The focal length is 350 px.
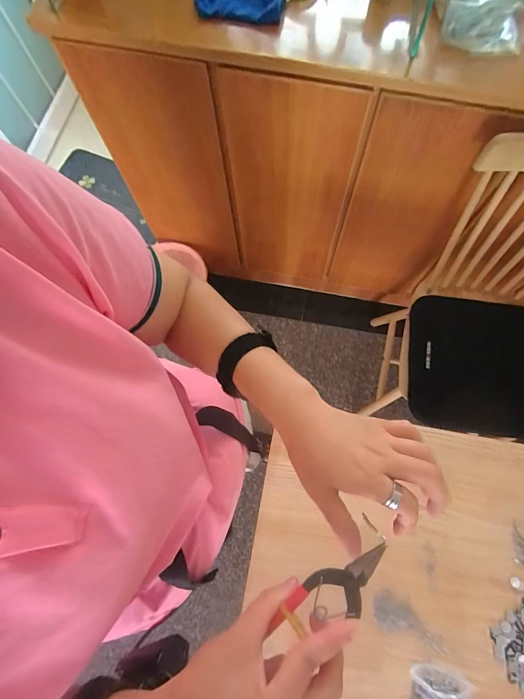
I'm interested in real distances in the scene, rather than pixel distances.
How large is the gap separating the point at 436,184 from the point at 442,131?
155 millimetres

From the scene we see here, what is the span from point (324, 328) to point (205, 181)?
72.2 cm

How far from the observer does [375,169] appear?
89.2 cm

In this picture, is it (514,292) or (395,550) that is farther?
(514,292)

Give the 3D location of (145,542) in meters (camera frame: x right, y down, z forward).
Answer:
(-0.092, 0.157, 0.283)

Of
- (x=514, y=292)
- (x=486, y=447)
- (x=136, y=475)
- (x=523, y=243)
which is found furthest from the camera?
(x=514, y=292)

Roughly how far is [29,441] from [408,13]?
1077 millimetres

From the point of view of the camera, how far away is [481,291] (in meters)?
1.01

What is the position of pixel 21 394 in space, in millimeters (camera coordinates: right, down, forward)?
(-126, 25, 194)

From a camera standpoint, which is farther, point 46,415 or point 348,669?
point 348,669

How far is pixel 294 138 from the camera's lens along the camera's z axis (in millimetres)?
868

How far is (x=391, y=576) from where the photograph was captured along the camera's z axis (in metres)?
0.53

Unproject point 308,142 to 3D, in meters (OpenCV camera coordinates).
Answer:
(0.120, -0.500, 0.869)

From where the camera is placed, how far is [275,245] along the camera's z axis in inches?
51.72

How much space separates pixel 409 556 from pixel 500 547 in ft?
0.49

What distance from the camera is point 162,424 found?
292mm

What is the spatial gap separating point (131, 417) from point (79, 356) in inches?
2.35

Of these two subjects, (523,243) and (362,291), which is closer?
(523,243)

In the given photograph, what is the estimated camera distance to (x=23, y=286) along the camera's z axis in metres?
0.19

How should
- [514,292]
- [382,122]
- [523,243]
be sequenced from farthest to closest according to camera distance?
[514,292] → [523,243] → [382,122]

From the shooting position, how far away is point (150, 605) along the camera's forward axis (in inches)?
14.93

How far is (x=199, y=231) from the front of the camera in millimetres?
1151

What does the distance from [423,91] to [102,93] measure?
2.250 ft
